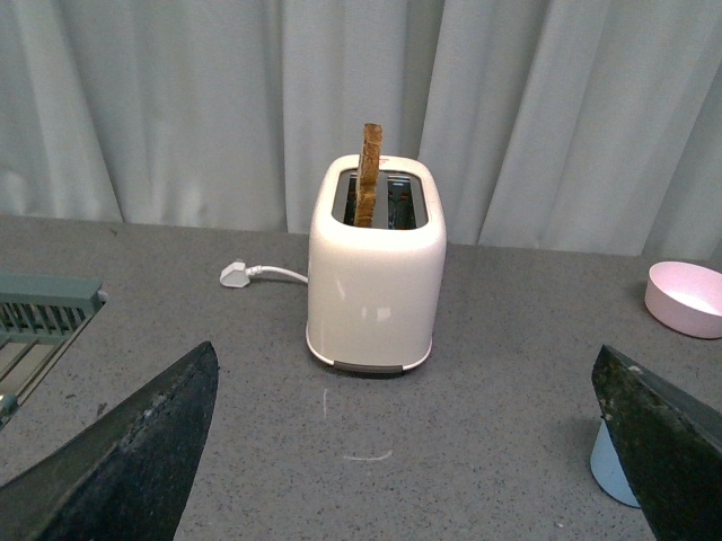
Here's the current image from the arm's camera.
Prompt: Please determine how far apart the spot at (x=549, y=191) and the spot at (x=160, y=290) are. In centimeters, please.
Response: 55.8 centimeters.

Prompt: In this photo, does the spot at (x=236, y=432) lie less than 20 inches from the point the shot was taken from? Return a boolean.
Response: True

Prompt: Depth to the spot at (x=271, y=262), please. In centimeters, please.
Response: 64.8 centimeters.

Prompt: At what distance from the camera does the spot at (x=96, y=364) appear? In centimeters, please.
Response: 46.8 centimeters.

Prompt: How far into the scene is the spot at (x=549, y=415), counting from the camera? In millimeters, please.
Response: 443 millimeters.

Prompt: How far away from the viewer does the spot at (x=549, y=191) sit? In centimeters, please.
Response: 65.2 centimeters.

